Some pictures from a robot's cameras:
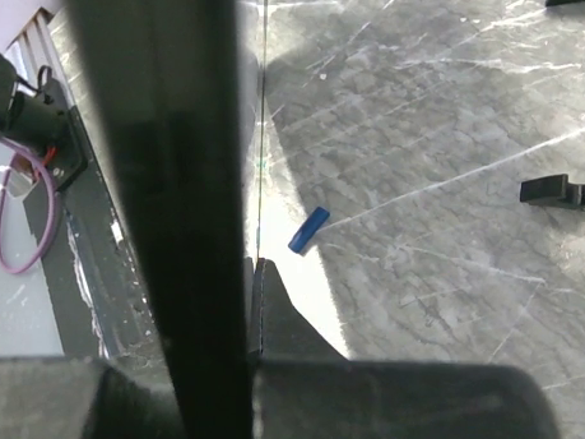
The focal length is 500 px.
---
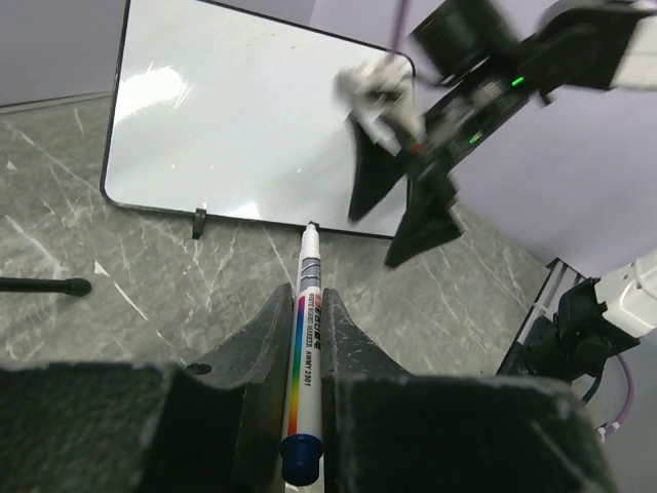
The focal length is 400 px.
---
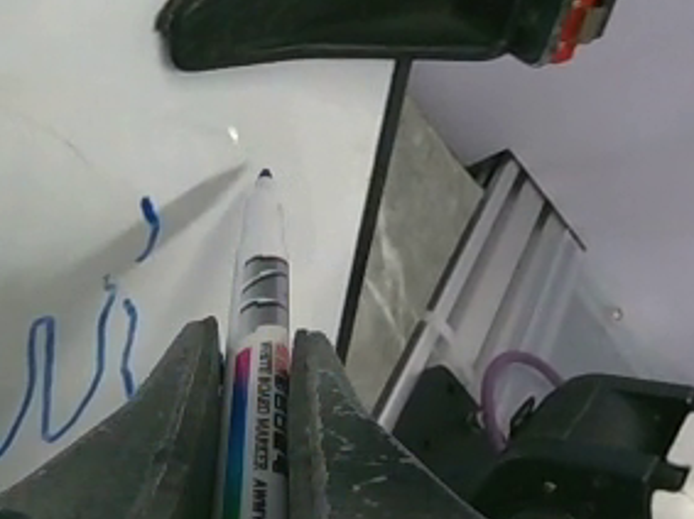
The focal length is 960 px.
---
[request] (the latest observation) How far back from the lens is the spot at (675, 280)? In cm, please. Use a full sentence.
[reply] Along the camera's viewing axis, the spot at (675, 280) is 66.4 centimetres out.
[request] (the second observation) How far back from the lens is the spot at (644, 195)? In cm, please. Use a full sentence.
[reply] From the lens, the spot at (644, 195) is about 64.2 centimetres away.
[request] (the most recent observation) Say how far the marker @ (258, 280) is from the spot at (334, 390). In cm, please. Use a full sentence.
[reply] From the marker @ (258, 280) to the spot at (334, 390) it is 5.1 centimetres.
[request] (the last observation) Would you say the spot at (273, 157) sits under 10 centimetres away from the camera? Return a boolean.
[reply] false
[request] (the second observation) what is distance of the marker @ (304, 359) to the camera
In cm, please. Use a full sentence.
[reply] The distance between the lens and the marker @ (304, 359) is 11.3 centimetres.
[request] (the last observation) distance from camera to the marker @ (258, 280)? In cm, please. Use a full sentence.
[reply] From where the picture was taken, the marker @ (258, 280) is about 16.2 centimetres away.
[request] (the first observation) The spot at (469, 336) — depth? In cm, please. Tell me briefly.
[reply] The spot at (469, 336) is at a depth of 31.6 centimetres.
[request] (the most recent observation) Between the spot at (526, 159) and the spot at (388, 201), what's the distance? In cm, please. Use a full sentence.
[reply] The actual distance between the spot at (526, 159) and the spot at (388, 201) is close to 14.7 centimetres.
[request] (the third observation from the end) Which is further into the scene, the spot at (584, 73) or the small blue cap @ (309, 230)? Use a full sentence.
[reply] Between the spot at (584, 73) and the small blue cap @ (309, 230), the one lying at greater depth is the small blue cap @ (309, 230).
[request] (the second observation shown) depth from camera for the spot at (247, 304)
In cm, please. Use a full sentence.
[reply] The distance between the lens and the spot at (247, 304) is 47.9 centimetres.
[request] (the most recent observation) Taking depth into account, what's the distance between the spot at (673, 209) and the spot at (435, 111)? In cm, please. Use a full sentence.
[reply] The spot at (435, 111) lies at a distance from the spot at (673, 209) of about 16.7 centimetres.
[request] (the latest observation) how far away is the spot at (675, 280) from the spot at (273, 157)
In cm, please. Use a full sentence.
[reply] From the spot at (273, 157) to the spot at (675, 280) it is 50.8 centimetres.
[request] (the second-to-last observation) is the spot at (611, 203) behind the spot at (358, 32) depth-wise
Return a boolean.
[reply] false
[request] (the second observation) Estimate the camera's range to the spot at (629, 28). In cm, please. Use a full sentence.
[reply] Relative to the camera, the spot at (629, 28) sits at a depth of 28.4 centimetres.
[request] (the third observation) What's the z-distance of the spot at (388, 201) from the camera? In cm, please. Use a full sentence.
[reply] Measured from the camera, the spot at (388, 201) is 54.3 centimetres away.
